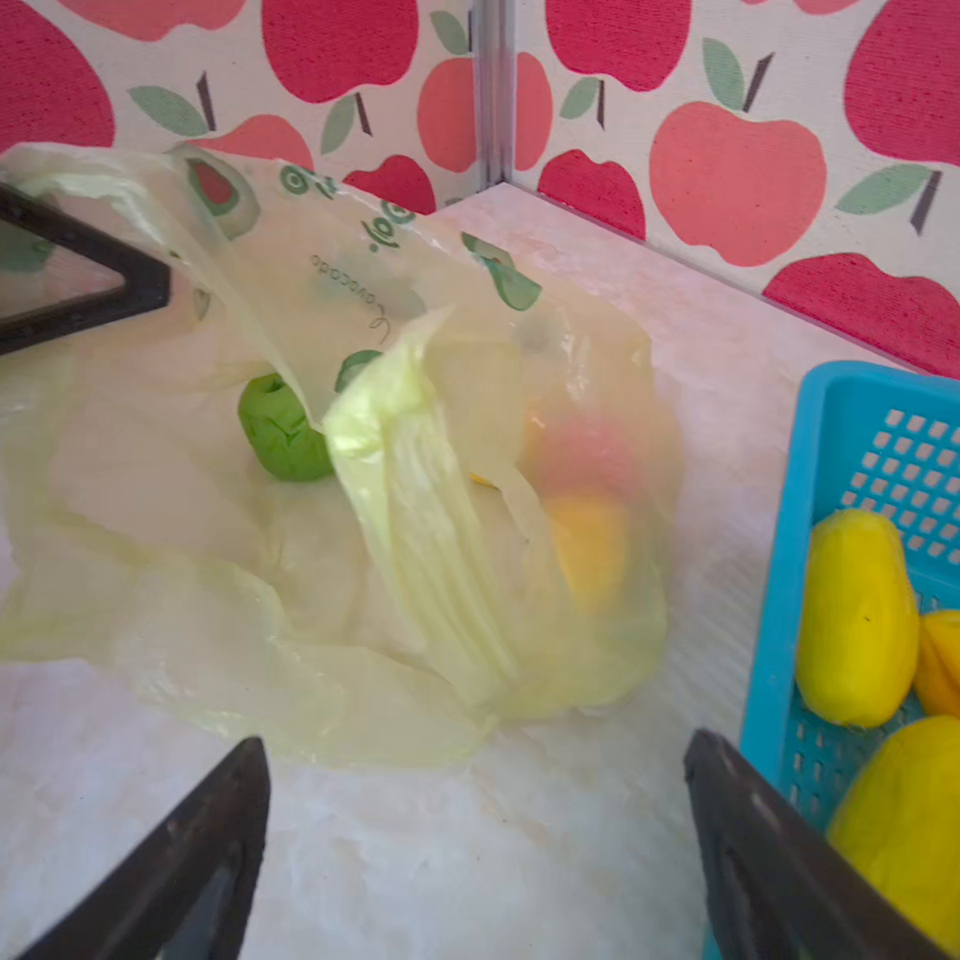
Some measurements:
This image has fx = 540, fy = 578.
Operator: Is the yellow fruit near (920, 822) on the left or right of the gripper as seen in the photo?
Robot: right
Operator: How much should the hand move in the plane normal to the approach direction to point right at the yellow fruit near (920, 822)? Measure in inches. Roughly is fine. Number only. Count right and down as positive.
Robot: [7, 5]
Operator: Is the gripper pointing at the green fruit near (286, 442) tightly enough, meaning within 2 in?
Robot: no
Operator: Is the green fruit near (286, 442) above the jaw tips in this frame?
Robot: yes
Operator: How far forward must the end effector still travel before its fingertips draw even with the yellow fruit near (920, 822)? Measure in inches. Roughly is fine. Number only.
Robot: 3
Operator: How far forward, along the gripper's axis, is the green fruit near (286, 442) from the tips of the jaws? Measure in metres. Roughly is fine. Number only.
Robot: 0.28
